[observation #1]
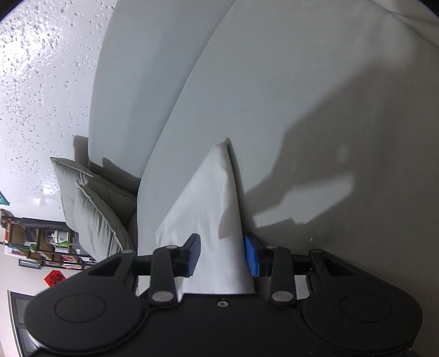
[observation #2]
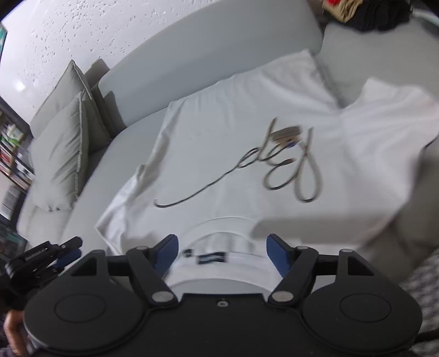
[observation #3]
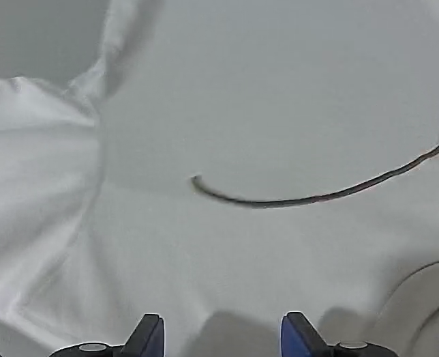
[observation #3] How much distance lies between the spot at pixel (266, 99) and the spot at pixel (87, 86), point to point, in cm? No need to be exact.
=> 13 cm
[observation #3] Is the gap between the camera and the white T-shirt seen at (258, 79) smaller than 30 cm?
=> No
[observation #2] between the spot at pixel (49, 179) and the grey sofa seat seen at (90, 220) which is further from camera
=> The spot at pixel (49, 179)
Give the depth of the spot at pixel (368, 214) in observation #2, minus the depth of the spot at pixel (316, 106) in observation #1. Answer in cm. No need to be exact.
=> 5 cm
